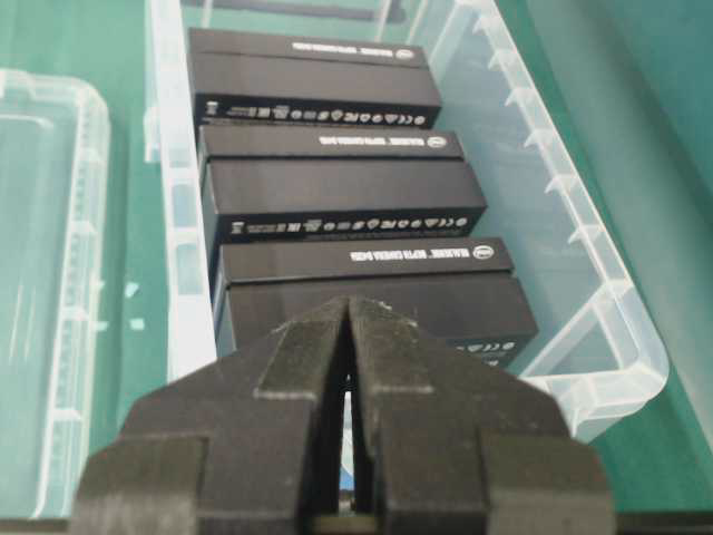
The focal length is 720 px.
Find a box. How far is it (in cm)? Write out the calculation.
Location: (453, 284)
Endpoints: (216, 291), (527, 303)
Size in the image = √((527 − 216)² + (303 − 291)²) = 311 px
Real size ≈ 14.6 cm
Distance from the camera = focal length × real size / size in the image = 720 × 14.6 / 311 = 33.8 cm
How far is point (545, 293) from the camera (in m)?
0.344
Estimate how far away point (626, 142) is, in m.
0.580
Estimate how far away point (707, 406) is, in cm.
47.7
